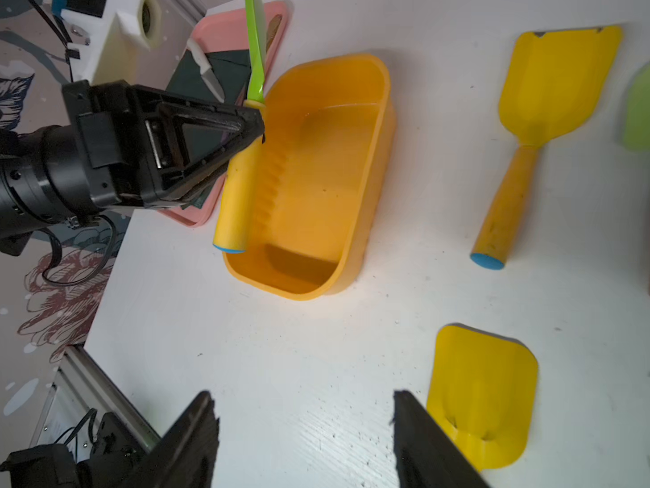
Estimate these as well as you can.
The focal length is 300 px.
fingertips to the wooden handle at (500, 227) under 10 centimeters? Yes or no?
no
